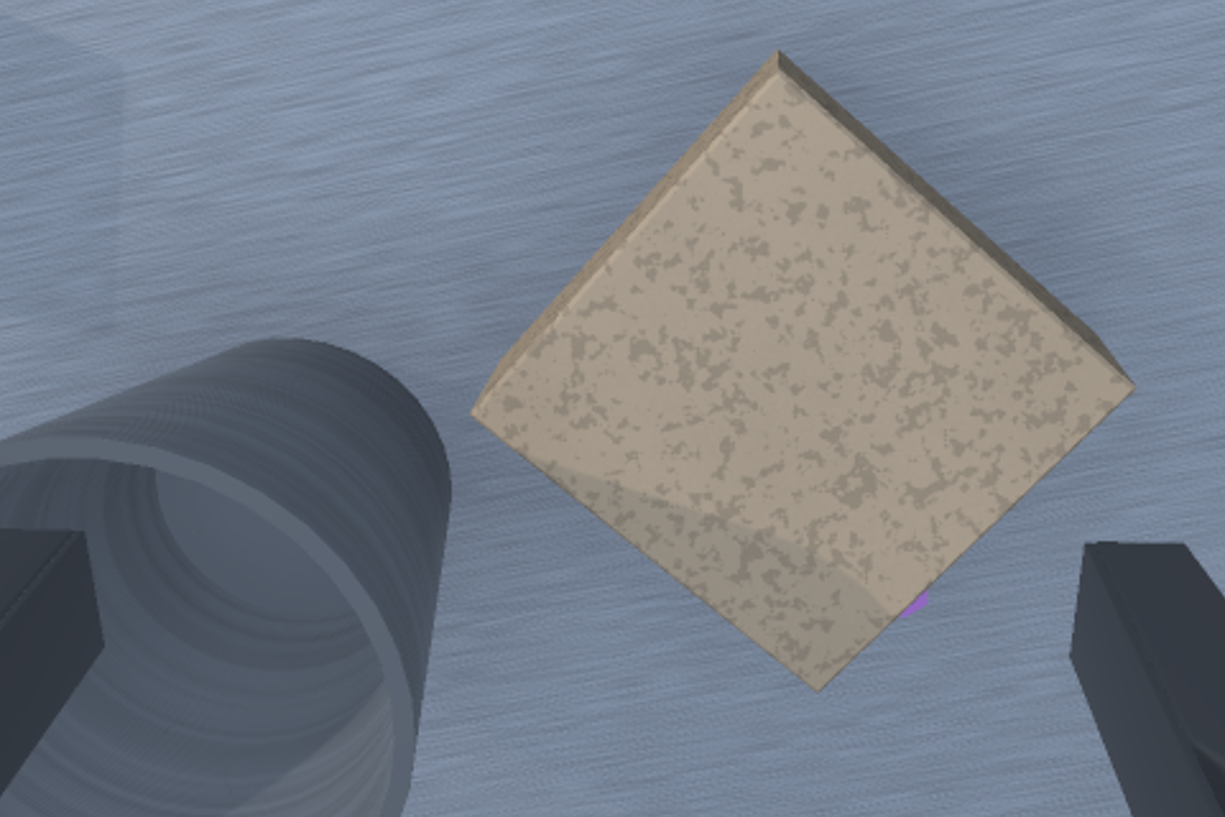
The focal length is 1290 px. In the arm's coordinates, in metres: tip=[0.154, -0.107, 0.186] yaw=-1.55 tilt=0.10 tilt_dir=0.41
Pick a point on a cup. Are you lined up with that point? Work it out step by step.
Cup: pixel (225, 603)
Going straight down, the gripper lands at: (675, 256)
Gap right in the image ≈ -0.091 m
Gap up in the image ≈ -0.079 m
Image right, in the arm's axes = (cos(yaw), sin(yaw)) = (cos(-1.55), sin(-1.55)) = (0.021, -1.000)
Image up, in the arm's axes = (-sin(yaw), cos(yaw)) = (1.000, 0.021)
Move = gap right × image right + gap up × image up = -0.091 × (0.021, -1.000) + (-0.079) × (1.000, 0.021) = (-0.081, 0.089) m
Target = tip + move = (0.154, -0.107) + (-0.081, 0.089) = (0.073, -0.018) m
Distance to move = √((-0.081)² + 0.089²) = 0.120 m
Lined up (within 0.02 m)? 0.120 ≥ 0.02, so no
